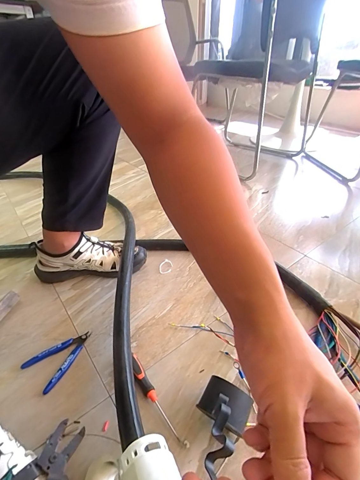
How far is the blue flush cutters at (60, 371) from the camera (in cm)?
46.8
